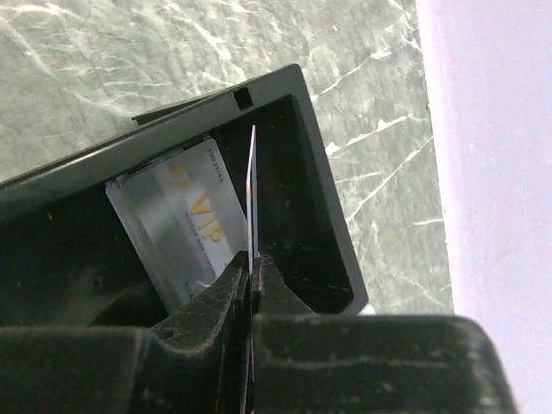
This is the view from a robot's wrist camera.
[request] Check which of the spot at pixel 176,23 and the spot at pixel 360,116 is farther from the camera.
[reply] the spot at pixel 360,116
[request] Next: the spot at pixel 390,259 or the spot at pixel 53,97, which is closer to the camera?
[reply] the spot at pixel 53,97
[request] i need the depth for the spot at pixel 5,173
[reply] 15.5 cm
